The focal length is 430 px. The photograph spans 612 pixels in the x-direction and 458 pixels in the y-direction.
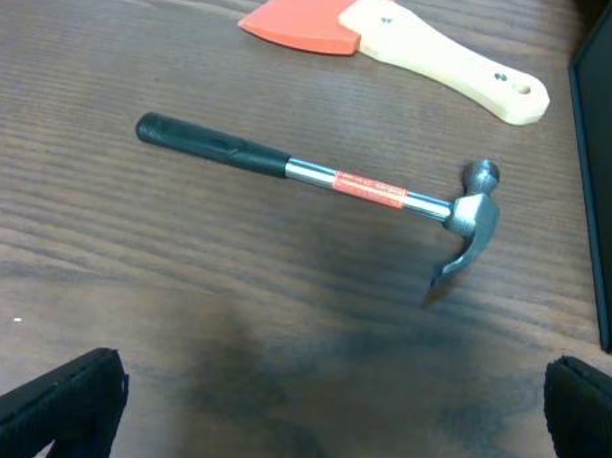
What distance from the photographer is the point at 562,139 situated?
0.228 meters

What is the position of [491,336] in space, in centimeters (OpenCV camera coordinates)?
(7.9, 4.6, 17.8)

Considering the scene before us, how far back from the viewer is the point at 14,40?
0.888 ft

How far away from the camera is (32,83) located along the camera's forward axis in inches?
9.99

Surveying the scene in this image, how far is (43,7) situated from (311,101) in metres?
0.188

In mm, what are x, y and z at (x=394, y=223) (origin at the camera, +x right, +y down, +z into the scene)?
(42, -3, 205)

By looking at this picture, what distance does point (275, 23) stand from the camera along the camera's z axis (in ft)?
0.854

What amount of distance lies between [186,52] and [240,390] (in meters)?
0.198

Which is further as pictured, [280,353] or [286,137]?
[286,137]

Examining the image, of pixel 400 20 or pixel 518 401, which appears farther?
pixel 400 20

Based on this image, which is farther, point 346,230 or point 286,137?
point 286,137

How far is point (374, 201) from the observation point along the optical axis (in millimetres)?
211

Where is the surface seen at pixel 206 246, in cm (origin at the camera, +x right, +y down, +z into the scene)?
(-4.5, 0.8, 20.3)

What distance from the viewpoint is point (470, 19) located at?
0.276m

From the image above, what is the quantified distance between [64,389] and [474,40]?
0.282 m

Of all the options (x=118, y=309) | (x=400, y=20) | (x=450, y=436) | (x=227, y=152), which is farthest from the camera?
(x=400, y=20)

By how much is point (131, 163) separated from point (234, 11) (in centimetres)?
12.8

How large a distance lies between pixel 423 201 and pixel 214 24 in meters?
0.179

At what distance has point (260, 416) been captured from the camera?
16.8cm

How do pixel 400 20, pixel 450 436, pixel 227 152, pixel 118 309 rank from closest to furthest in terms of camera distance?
pixel 450 436
pixel 118 309
pixel 227 152
pixel 400 20

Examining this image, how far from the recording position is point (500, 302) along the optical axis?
0.185 metres

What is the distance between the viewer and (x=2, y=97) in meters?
0.249

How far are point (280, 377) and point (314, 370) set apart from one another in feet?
0.044
